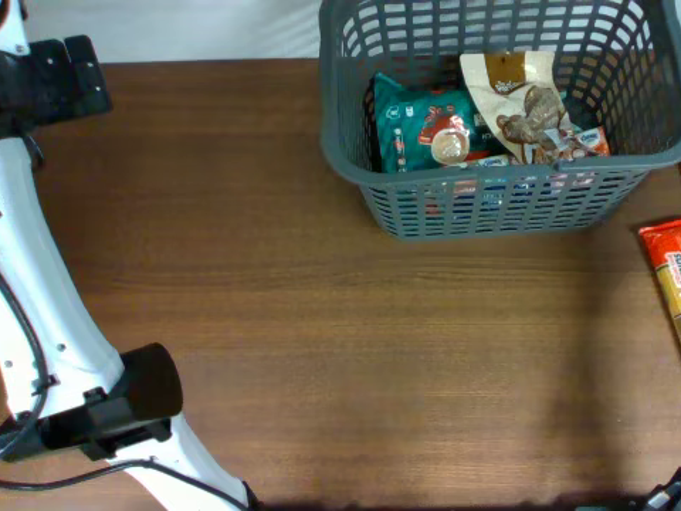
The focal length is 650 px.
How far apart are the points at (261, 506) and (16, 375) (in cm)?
35.4
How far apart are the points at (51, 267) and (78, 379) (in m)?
0.08
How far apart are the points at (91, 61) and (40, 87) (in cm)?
6.6
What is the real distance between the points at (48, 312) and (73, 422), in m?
0.12
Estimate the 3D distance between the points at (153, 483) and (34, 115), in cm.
32.9
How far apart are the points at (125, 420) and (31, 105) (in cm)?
25.6
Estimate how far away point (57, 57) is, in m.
0.55
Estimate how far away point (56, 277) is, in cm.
43.6
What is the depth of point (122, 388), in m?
0.44
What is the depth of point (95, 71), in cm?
58.2
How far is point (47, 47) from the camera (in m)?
0.55
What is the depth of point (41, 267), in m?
0.42
